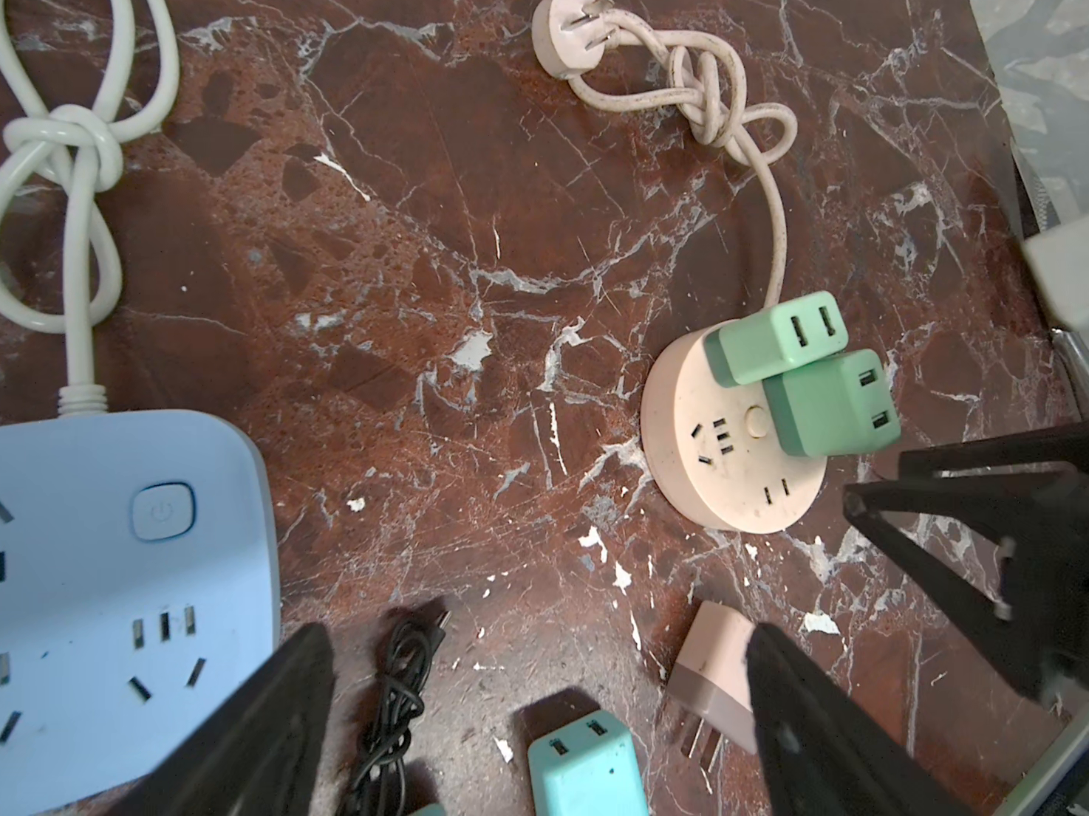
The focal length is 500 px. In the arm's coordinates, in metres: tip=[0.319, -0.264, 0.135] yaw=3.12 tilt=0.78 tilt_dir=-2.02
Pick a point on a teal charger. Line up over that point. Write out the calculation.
Teal charger: at (582, 762)
Going straight down, the gripper lands at: (423, 569)
Offset right in the image ≈ 0.060 m
Offset up in the image ≈ -0.066 m
Image right, in the arm's axes = (cos(yaw), sin(yaw)) = (cos(3.12), sin(3.12)) = (-1.000, 0.022)
Image up, in the arm's axes = (-sin(yaw), cos(yaw)) = (-0.022, -1.000)
Move = offset right × image right + offset up × image up = 0.060 × (-1.000, 0.022) + (-0.066) × (-0.022, -1.000) = (-0.059, 0.067) m
New position = tip + move = (0.319, -0.264) + (-0.059, 0.067) = (0.260, -0.197) m
Length of the move = √((-0.059)² + 0.067²) = 0.089 m
Lined up before the move (within 0.02 m)? 0.089 ≥ 0.02, so no
